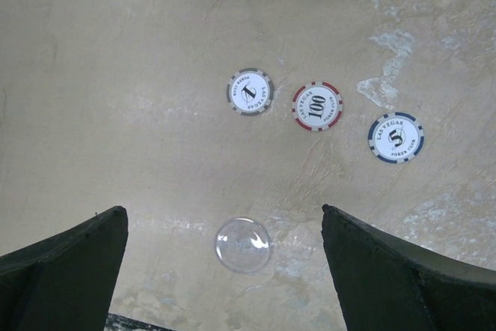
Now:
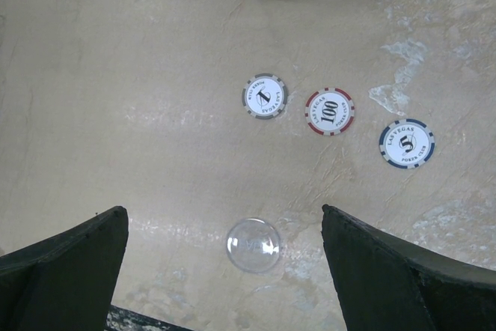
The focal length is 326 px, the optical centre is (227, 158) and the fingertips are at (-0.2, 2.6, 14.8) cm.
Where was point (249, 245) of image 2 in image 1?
[239, 245]
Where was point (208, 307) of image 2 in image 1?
[198, 309]
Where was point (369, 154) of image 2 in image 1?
[359, 149]
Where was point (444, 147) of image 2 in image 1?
[434, 140]
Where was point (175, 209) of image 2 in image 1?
[161, 210]
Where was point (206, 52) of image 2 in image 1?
[188, 46]
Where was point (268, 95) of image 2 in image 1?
[253, 91]
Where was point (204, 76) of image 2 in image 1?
[186, 71]
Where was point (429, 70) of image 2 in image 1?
[417, 61]
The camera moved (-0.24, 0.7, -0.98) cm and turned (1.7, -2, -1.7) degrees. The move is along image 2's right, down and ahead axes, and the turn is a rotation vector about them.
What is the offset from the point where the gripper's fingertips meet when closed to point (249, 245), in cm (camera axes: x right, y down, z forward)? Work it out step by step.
In image 1: (239, 245)
Lens distortion: small
With the camera's turn undone = (239, 245) rotated by (-1.7, 2, 1.7) degrees = (248, 256)
Shift in y = 256 - 245 = 11 px
Pixels from centre = 256 - 158 = 98 px
Depth = (focal length * move down - pixels from centre * move ahead) / shift = (326 * 0.7 - 98 * (-0.98)) / 11 = (228.2 - (-96.04)) / 11 = 324.24 / 11 = 29.5 cm
Right of the camera = (x - centre x) * depth / focal length = (249 - 227) * 29.5 / 326 = 2.0 cm
Down from the camera = (y - centre y) * depth / focal length = (245 - 158) * 29.5 / 326 = 7.9 cm
From the fingertips = (right, down, depth) - fingertips = (2.0, 7.9, 29.5) - (-0.2, 2.6, 14.8) = (2.2, 5.3, 14.7) cm
Between the fingers? no
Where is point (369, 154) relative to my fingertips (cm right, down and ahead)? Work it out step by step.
In image 1: (359, 149)
Lens distortion: small
With the camera's turn undone = (359, 149) rotated by (-1.7, 2, 1.7) degrees = (372, 163)
Shift in y = 163 - 154 = 9 px, too small to triangulate
Depth by eye: about 26.8 cm
Right of the camera = (x - centre x) * depth / focal length = (369 - 227) * 26.8 / 326 = 11.7 cm
Down from the camera = (y - centre y) * depth / focal length = (154 - 158) * 26.8 / 326 = -0.3 cm
From the fingertips = (right, down, depth) - fingertips = (11.7, -0.3, 26.8) - (-0.2, 2.6, 14.8) = (11.9, -2.9, 12.0) cm
Between the fingers? no
